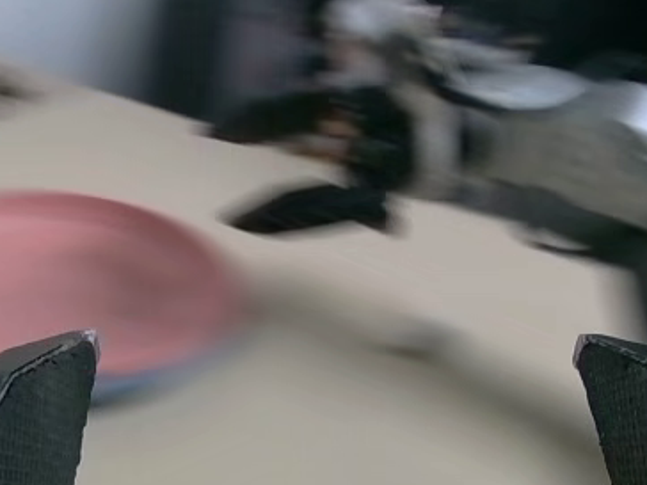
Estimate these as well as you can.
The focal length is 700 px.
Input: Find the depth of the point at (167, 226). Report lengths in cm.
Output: About 45.2 centimeters from the camera.
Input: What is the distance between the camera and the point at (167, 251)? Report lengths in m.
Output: Looks like 0.445 meters.
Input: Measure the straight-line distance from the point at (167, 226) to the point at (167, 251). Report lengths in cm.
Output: That's roughly 1.8 centimeters.
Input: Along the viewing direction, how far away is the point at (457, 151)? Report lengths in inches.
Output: 14.2 inches or so.
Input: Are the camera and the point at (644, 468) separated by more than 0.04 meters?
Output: yes
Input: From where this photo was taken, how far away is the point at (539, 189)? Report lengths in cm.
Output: Around 35.8 centimeters.
